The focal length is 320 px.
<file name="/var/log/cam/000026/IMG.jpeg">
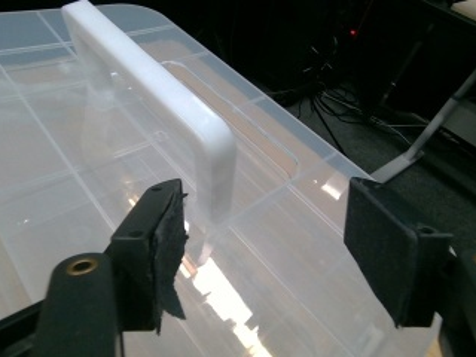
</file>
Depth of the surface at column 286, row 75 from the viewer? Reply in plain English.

Its depth is about 1.71 m.

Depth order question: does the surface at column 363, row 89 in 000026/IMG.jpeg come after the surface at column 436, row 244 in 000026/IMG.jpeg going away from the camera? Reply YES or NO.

YES

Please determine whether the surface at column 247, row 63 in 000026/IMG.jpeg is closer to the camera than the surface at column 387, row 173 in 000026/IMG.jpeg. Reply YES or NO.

NO

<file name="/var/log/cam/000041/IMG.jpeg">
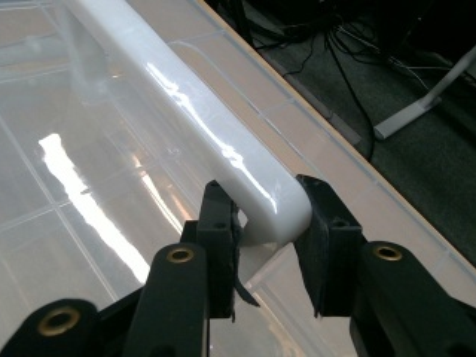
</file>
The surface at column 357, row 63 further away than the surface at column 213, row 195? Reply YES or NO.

YES

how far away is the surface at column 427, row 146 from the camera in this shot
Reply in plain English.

The camera is 1.44 m from the surface at column 427, row 146.

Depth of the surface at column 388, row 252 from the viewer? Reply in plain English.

Roughly 0.07 m from the viewpoint.

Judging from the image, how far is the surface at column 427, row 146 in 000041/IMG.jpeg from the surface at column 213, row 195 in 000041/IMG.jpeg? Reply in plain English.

About 1.60 m, straight-line.

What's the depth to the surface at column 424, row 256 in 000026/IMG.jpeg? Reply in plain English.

The surface at column 424, row 256 in 000026/IMG.jpeg sits about 0.07 m away.

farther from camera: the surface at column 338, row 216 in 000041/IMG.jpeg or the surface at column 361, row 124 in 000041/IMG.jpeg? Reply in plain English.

The surface at column 361, row 124 in 000041/IMG.jpeg is further away.

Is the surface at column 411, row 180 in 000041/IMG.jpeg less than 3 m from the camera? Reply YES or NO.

YES

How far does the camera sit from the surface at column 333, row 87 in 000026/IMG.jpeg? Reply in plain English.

It's about 2.01 m away.

